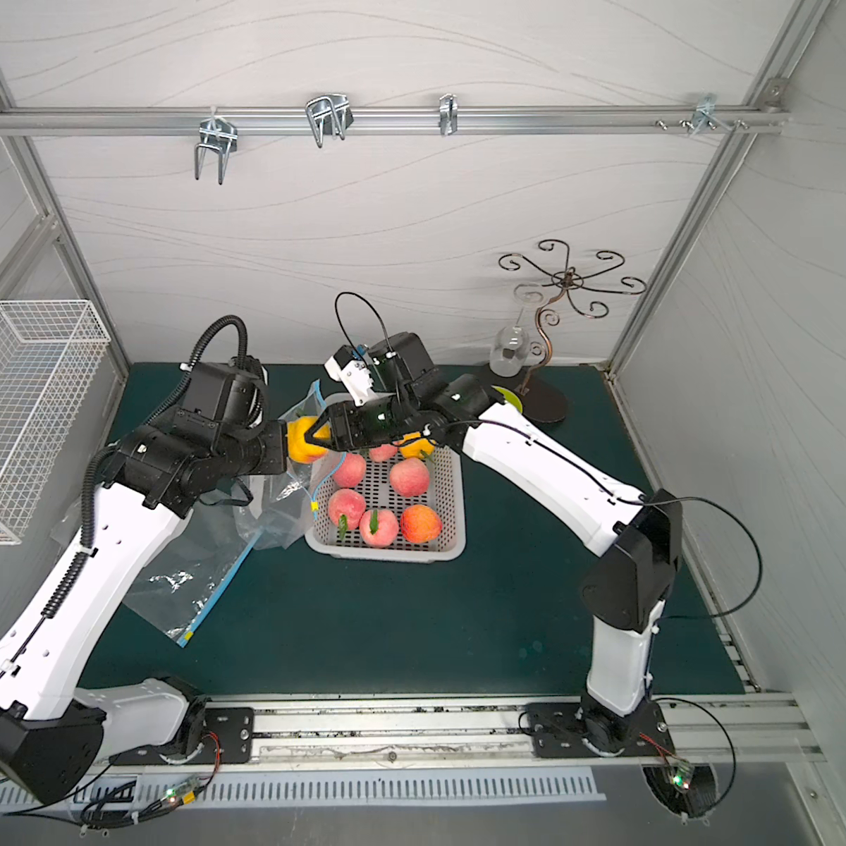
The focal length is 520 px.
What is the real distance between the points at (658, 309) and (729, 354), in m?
0.246
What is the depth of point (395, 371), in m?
0.628
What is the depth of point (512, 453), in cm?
54.0
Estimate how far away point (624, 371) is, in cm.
124.8
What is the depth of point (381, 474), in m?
1.035
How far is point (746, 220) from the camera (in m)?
0.875
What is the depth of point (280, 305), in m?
1.131
